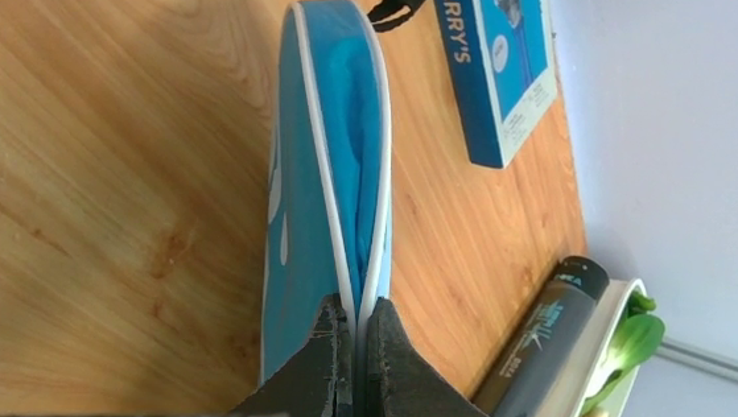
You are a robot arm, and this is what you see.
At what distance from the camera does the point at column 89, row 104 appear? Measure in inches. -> 9.9
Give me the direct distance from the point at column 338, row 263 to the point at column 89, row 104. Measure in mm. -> 175
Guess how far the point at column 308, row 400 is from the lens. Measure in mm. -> 80
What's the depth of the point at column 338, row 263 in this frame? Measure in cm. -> 13.2
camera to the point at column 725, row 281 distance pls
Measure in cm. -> 77.2
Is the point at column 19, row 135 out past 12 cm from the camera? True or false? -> true
